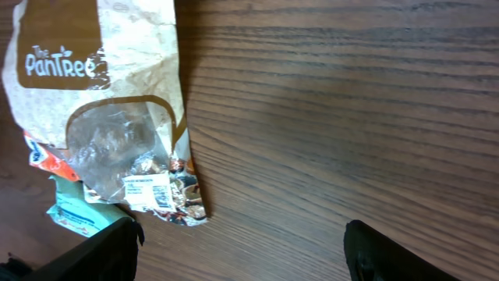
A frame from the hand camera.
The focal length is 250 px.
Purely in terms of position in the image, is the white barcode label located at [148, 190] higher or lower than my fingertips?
higher
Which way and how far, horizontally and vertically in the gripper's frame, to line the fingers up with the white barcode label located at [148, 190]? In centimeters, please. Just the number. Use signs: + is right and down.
[-9.3, 7.0]
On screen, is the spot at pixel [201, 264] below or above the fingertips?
below
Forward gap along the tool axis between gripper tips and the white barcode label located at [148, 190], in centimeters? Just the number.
12.2
